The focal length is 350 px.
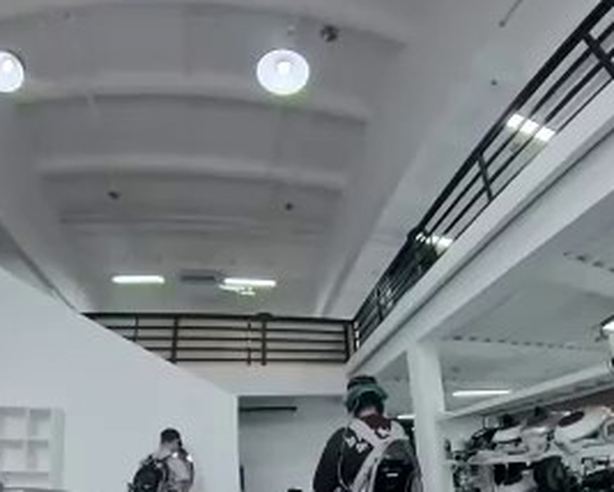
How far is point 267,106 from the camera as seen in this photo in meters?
5.56

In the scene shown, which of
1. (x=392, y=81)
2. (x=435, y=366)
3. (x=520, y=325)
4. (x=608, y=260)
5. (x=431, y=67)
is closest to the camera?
(x=608, y=260)

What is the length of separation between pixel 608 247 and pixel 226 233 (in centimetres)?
686.0

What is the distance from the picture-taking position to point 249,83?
524.6 centimetres

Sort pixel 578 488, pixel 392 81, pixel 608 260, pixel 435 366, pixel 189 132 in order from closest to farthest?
pixel 578 488 < pixel 608 260 < pixel 435 366 < pixel 392 81 < pixel 189 132

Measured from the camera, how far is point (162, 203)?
704.5 cm

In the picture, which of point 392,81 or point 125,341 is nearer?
point 125,341

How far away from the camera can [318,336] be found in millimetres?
5614

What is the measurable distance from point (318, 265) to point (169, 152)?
4008 mm

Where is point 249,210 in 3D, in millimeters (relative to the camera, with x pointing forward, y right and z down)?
(7271, -1111, -703)

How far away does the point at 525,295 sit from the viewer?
2904 mm

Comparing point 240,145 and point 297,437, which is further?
point 240,145

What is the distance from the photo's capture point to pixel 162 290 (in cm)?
931.4

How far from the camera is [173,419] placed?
333.3 centimetres

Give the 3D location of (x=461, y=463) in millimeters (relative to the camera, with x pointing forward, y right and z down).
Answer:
(2140, 1162, 1637)

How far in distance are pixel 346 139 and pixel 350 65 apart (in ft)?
4.08

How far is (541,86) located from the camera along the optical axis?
237.2cm

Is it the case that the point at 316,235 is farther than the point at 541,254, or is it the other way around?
the point at 316,235

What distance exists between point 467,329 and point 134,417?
3769 millimetres

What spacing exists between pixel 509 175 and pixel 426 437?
2.44 meters

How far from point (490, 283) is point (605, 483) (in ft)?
4.99

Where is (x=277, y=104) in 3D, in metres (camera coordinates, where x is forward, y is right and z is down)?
(5.517, -0.478, -2.091)

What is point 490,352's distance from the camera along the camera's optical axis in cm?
398.5
